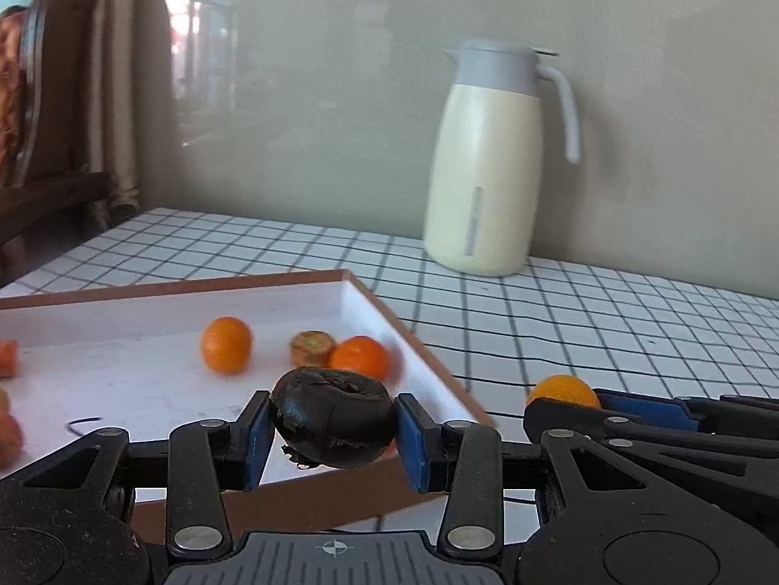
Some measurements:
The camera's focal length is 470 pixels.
the dark fruit at (336, 419) is the destination; in depth from the camera, the small orange at (226, 340) goes closer
to get centred horizontally in the frame, the small orange at (226, 340) needs to go right.
